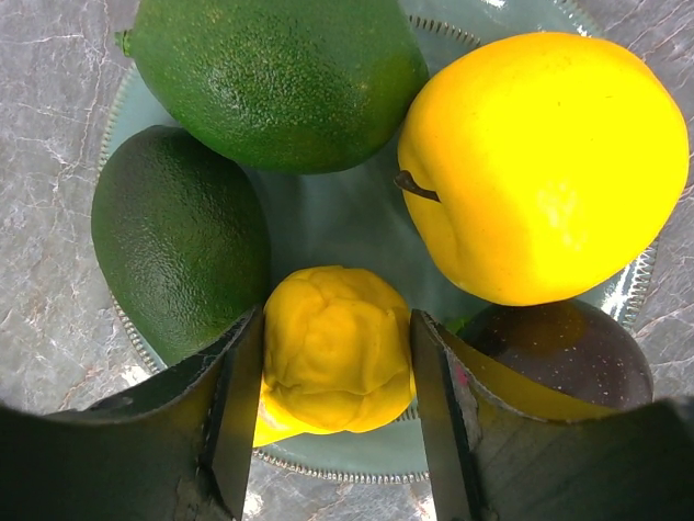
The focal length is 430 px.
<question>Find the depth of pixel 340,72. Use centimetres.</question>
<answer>11.5 centimetres</answer>
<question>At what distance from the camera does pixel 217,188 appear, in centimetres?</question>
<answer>13.8 centimetres</answer>
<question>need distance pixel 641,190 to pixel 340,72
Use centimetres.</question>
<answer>8.1 centimetres</answer>
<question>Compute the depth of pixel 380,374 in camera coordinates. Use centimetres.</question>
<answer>13.0 centimetres</answer>
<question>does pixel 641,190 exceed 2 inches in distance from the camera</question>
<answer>yes</answer>
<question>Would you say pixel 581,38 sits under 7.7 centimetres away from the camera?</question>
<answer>no</answer>
